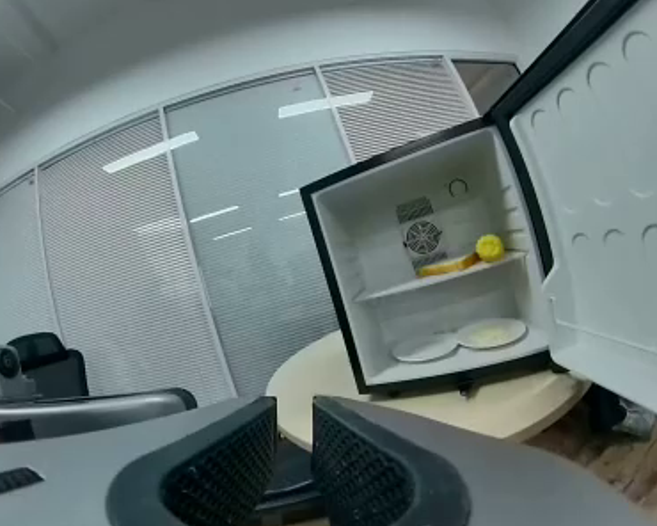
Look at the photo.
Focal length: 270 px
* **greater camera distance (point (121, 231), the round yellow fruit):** point (121, 231)
